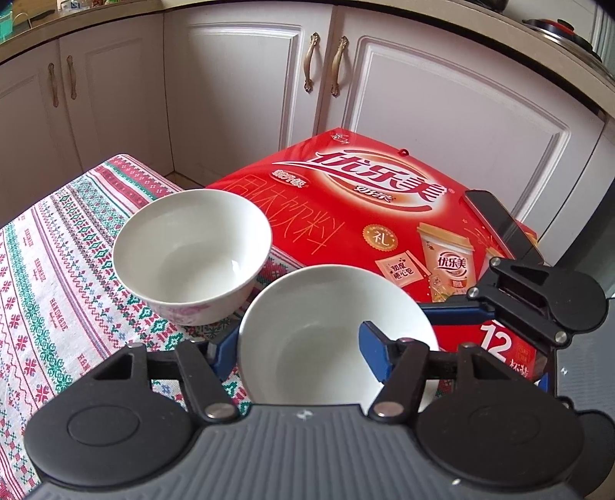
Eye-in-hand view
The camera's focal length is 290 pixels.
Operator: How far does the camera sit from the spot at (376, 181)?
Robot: The camera is 38.3 centimetres from the spot at (376, 181).
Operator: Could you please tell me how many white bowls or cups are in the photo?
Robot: There are two white bowls or cups.
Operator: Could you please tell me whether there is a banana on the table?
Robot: No, there isn't.
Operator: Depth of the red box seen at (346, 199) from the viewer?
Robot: Roughly 34.1 centimetres from the viewpoint.
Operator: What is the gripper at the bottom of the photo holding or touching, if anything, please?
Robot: It appears to be gripping a white cup or bowl.
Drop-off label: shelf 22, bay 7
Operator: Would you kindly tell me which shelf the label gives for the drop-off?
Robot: Shelf 22
